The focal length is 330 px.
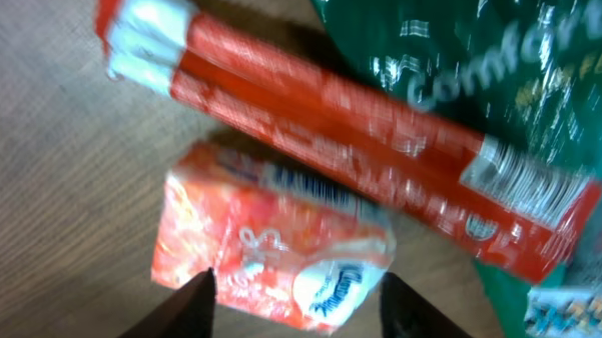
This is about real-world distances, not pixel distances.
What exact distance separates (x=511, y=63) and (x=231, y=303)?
0.115 metres

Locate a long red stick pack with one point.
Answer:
(330, 119)

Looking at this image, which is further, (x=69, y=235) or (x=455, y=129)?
(x=69, y=235)

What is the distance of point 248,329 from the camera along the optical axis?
0.171 metres

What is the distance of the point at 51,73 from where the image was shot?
113 mm

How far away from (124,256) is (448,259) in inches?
5.79

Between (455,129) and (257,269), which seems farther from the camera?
(257,269)

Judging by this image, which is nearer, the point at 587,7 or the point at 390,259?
the point at 587,7

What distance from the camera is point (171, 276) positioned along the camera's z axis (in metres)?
0.116

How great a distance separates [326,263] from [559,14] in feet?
0.295

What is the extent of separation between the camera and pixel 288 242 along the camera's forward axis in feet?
0.338

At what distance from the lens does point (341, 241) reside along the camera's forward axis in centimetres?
10.2

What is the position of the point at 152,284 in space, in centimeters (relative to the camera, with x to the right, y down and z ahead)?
(-7.5, 5.8, 16.3)

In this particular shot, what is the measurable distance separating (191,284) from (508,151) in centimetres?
8.9

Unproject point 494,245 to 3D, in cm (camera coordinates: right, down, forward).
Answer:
(5.6, 2.2, 9.4)

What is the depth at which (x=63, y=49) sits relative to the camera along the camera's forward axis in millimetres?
108

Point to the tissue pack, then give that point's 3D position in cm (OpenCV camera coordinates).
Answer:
(270, 238), at (-0.9, 2.2, 10.3)

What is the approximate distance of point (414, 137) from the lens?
0.087m

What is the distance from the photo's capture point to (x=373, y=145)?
0.294 feet
